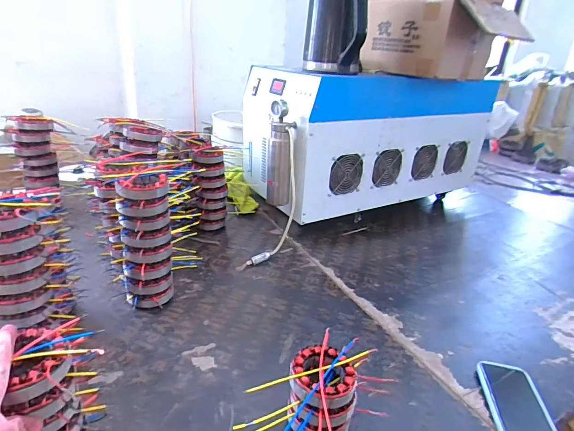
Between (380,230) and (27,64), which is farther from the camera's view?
(27,64)

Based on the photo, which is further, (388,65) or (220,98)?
(220,98)

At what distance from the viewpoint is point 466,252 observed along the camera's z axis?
99.1 centimetres

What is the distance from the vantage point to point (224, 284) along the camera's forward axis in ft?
2.66

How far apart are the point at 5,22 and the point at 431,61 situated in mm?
1741

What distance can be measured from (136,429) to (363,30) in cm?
87.5

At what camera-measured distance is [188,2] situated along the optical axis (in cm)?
141.1

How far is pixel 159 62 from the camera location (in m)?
1.49

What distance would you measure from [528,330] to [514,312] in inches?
2.35

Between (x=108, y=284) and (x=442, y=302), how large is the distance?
70.5 cm

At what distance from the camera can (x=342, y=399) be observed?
1.569 ft

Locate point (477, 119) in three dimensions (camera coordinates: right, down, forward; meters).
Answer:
(0.630, -0.317, 1.222)

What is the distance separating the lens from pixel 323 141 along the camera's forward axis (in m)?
0.91

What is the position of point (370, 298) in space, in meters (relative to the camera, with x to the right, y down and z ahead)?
(0.177, 0.177, 0.784)

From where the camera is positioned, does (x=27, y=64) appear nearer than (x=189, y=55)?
No

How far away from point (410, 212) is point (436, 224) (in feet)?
0.30

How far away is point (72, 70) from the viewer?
173.8 centimetres

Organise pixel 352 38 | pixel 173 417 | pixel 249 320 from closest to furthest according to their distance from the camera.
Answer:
pixel 173 417 < pixel 249 320 < pixel 352 38

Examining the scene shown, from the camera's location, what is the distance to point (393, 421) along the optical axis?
52.5 centimetres

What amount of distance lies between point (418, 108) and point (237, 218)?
2.070 feet

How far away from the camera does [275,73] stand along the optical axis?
101.2cm

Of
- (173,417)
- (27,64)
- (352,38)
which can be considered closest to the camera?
(173,417)

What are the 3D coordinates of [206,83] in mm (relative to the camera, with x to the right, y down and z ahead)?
(-341, -558, 1562)
